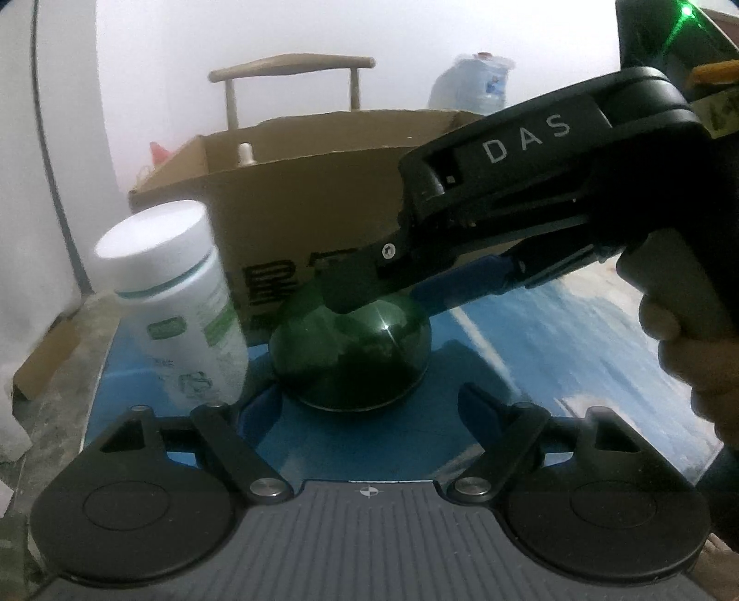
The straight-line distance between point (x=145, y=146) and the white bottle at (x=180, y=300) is 1368 millimetres.
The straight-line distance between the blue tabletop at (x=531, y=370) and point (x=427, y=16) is 1714 millimetres.
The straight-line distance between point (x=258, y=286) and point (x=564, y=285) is 234 millimetres.
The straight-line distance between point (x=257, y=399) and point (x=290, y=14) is 1636 millimetres.
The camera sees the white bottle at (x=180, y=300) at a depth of 108 millimetres.
